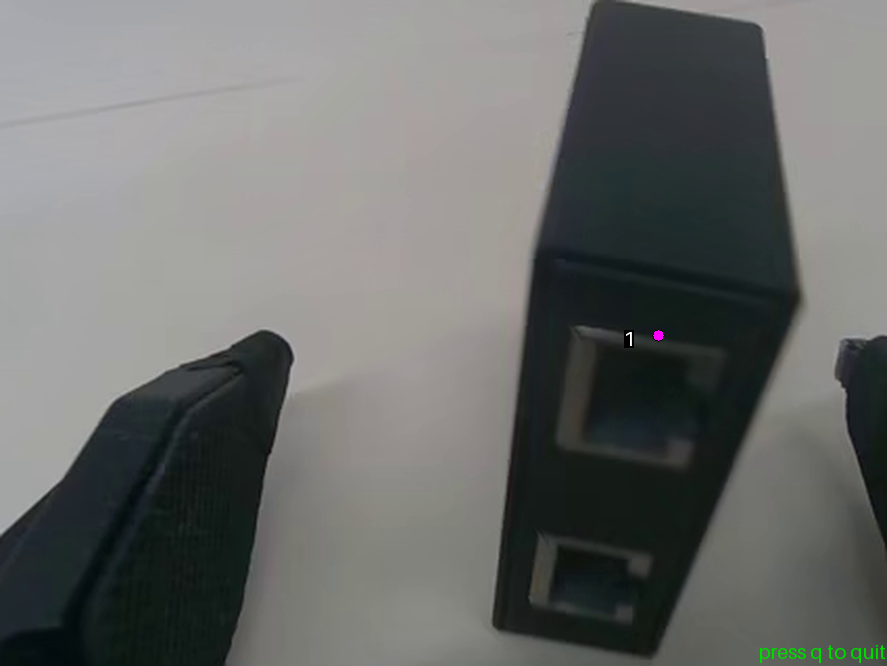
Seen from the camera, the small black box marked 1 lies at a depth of 2.6 inches.
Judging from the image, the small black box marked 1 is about 3.0 inches long.
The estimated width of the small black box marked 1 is 0.8 inches.
